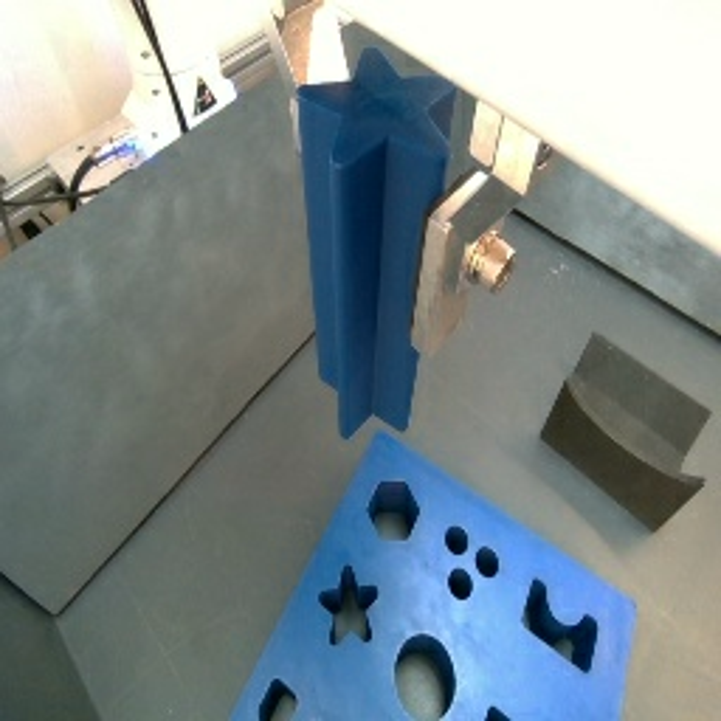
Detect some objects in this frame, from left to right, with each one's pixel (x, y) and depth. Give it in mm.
1. blue shape sorter board: [409, 559]; 353 mm
2. dark gray curved block: [623, 426]; 454 mm

